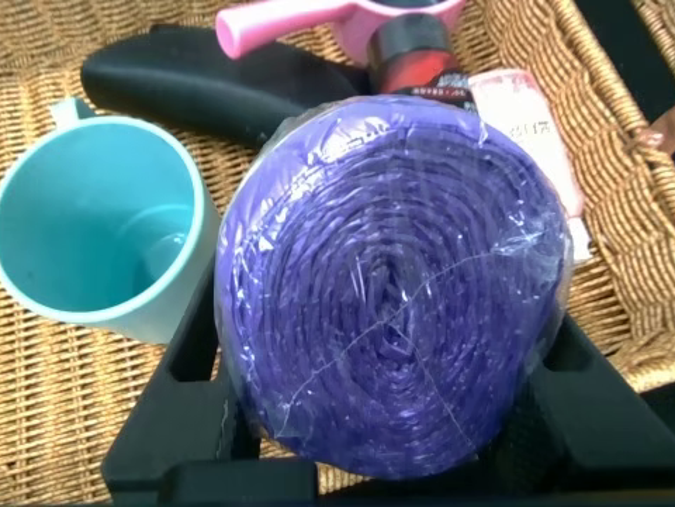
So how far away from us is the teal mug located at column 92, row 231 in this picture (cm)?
The teal mug located at column 92, row 231 sits about 21.1 centimeters away.
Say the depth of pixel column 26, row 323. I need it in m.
I'd estimate 0.241 meters.
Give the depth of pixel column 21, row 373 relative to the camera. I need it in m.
Somewhere near 0.232 meters.
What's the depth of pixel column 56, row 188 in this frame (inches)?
The camera is 7.2 inches from pixel column 56, row 188.
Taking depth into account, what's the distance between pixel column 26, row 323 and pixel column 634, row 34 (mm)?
The distance is about 425 millimeters.
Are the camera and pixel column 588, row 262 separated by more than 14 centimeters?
Yes.
